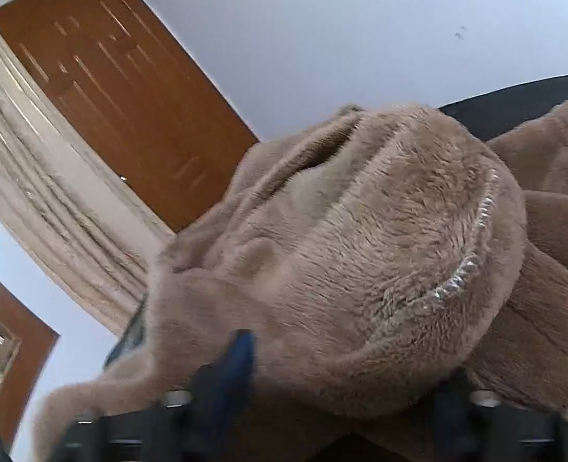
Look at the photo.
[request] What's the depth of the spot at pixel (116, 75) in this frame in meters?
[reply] About 1.171 metres from the camera.
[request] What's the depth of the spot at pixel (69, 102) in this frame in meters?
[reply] About 1.008 metres from the camera.
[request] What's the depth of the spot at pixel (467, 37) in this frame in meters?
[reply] About 0.976 metres from the camera.
